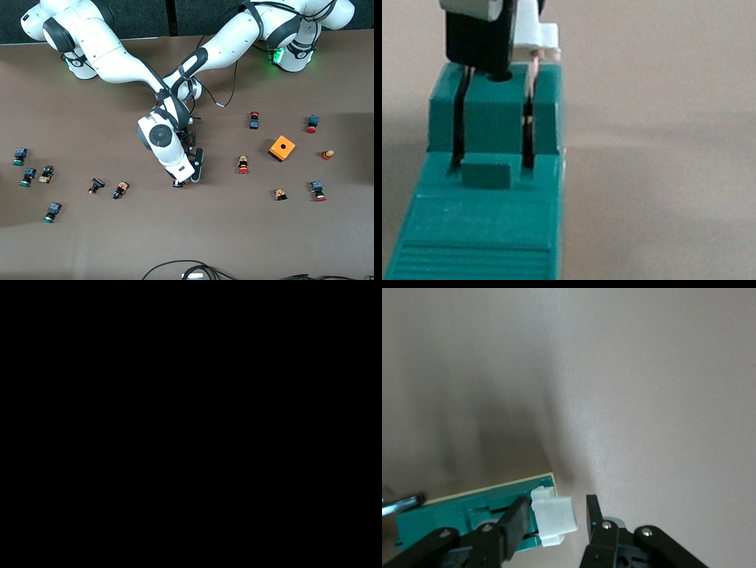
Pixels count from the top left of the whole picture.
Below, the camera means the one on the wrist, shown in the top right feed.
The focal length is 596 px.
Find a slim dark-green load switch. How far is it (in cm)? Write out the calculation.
Pixel: (477, 267)
Endpoints: (403, 219), (561, 225)
Apparent span = sqrt((561 - 403)^2 + (225 - 219)^2) = 158 px
Actual span ≈ 4.3 cm
Distance from the camera = focal length * actual span / apparent span = 596 * 4.3 / 158 = 16.2 cm
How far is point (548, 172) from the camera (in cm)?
18.0
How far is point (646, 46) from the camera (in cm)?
33.0
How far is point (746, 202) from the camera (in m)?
0.22
